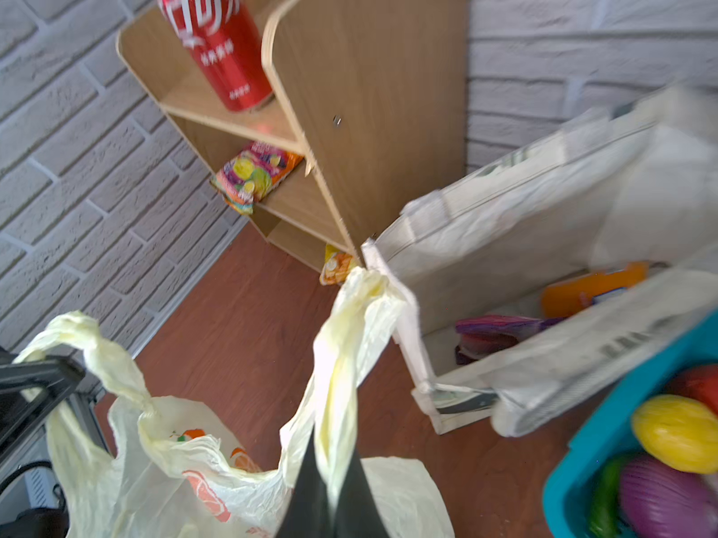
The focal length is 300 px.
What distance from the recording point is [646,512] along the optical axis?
0.29m

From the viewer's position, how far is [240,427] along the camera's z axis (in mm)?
476

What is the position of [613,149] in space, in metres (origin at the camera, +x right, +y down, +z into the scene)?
(0.225, -0.100, 0.293)

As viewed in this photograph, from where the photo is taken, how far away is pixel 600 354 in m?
0.21

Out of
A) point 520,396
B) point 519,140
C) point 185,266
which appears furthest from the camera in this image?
point 185,266

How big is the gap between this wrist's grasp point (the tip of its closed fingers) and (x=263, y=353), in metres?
0.47

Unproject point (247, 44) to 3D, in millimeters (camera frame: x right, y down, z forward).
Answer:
(-100, -187, 256)

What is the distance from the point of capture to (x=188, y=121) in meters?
0.43

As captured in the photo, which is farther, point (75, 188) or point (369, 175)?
point (75, 188)

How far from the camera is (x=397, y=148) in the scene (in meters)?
0.35

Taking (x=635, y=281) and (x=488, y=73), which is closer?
(x=635, y=281)

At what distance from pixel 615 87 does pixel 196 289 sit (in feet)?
2.44

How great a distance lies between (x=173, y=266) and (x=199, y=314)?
6.25 inches

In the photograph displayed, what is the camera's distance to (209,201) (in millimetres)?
699

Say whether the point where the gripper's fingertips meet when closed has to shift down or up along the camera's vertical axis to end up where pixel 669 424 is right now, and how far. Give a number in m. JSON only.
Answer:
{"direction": "down", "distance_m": 0.075}

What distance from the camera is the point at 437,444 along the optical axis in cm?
40.2

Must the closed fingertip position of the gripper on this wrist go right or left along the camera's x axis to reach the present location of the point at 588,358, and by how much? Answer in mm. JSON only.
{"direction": "right", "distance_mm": 156}

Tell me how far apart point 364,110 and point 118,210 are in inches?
21.71

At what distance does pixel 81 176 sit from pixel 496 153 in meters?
0.70

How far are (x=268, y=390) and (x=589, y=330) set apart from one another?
43.5 centimetres

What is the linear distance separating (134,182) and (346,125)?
52.3 centimetres

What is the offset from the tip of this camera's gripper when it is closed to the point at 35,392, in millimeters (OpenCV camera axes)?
(-162, 14, 52)

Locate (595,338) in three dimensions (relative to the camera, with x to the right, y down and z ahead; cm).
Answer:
(15.7, 4.4, 22.2)

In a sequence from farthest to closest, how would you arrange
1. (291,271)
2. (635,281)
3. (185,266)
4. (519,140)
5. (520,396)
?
1. (185,266)
2. (291,271)
3. (519,140)
4. (635,281)
5. (520,396)

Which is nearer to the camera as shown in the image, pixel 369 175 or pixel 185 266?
pixel 369 175

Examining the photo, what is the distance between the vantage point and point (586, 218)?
1.245 ft

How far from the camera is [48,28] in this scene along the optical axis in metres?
0.40
